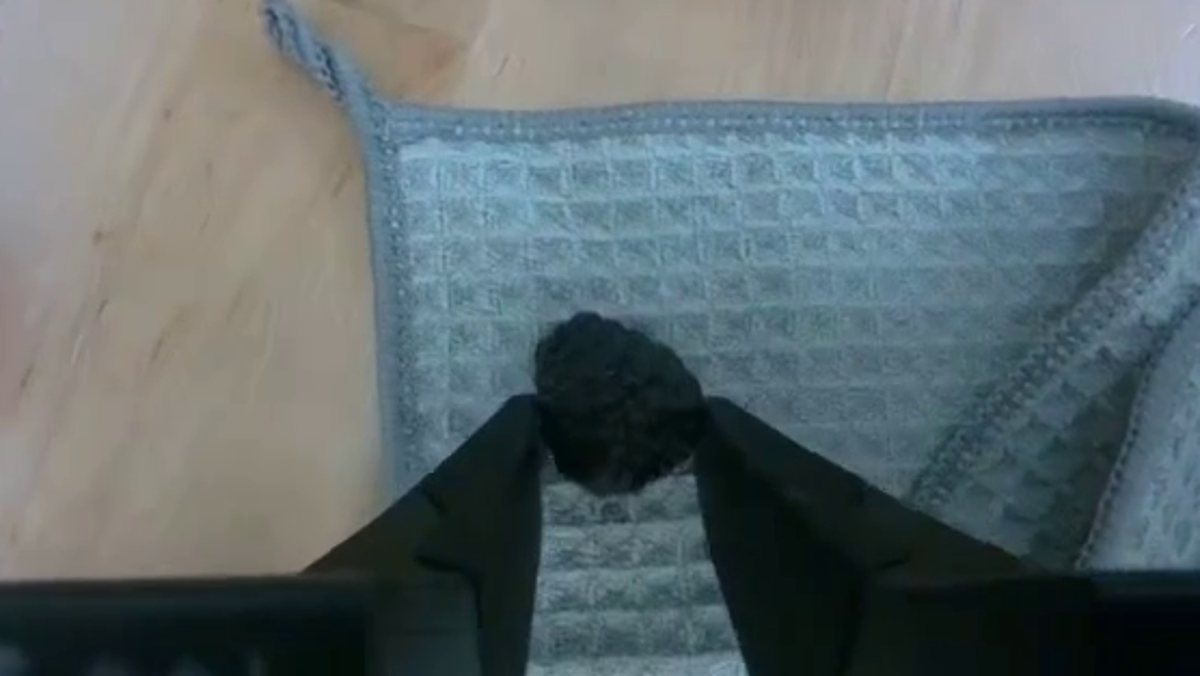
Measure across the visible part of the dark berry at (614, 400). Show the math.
Actual size ≈ 2.7 cm
Edges: (571, 318), (657, 480)
Apparent size = √((657 - 571)² + (480 - 318)²) = 183 px
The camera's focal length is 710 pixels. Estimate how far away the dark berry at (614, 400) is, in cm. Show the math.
Distance from the camera = focal length · actual size / apparent size = 710 · 2.7 / 183 = 10.5 cm
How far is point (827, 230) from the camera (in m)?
0.12
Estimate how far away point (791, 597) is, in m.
0.07
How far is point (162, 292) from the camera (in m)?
0.11
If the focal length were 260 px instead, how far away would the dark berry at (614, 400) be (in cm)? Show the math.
Distance from the camera = focal length · actual size / apparent size = 260 · 2.7 / 183 = 3.8 cm
